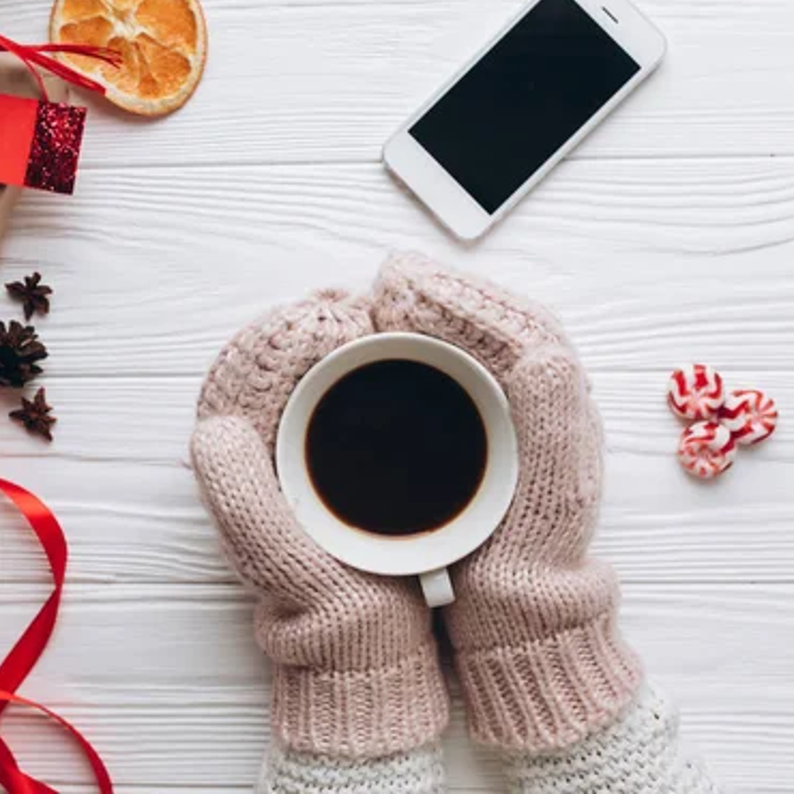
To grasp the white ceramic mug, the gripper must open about 0.097 m.
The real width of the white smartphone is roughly 0.057 m.
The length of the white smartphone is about 0.124 m.
